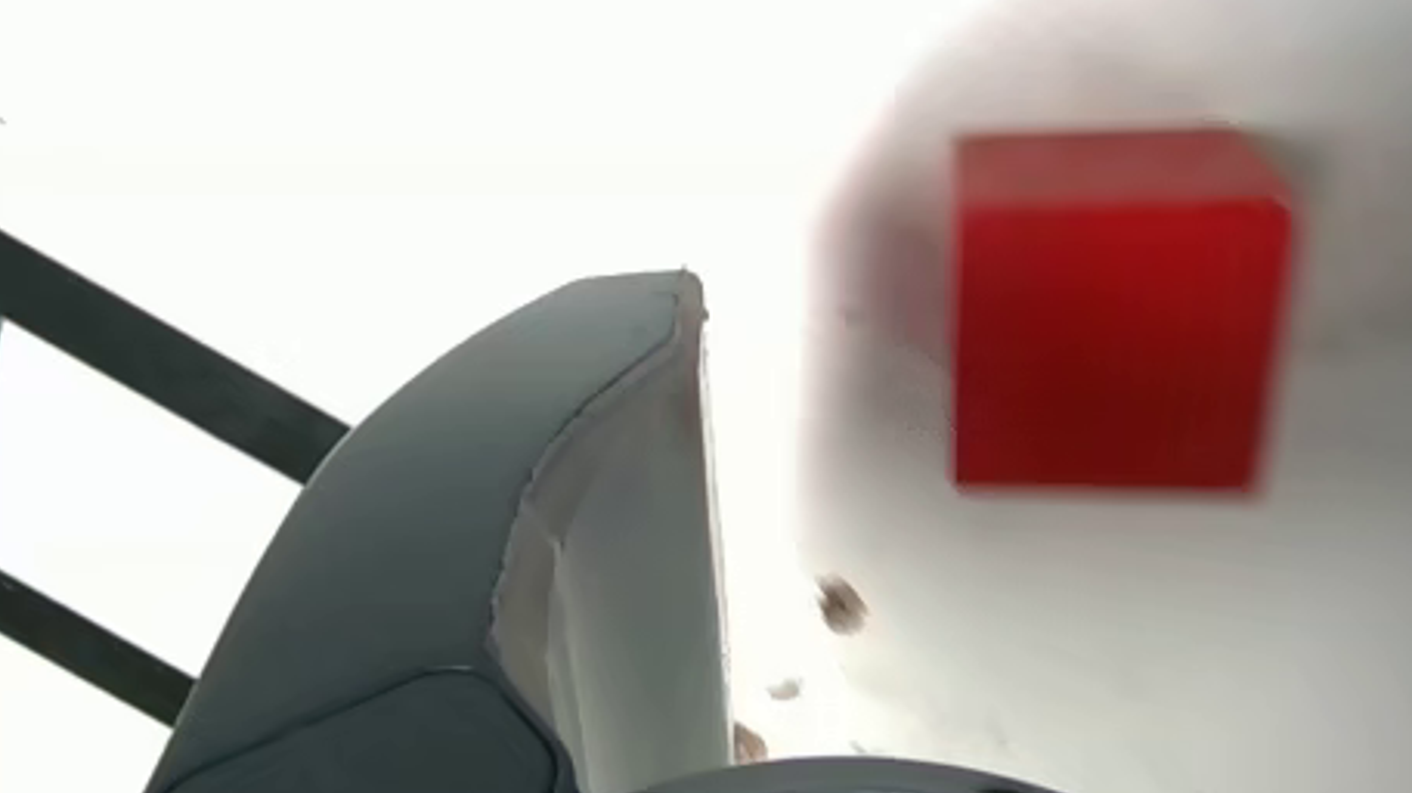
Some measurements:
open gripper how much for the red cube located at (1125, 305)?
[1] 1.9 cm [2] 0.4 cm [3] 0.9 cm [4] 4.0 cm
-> 4
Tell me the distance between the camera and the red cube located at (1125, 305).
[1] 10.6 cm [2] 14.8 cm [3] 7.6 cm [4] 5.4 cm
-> 2
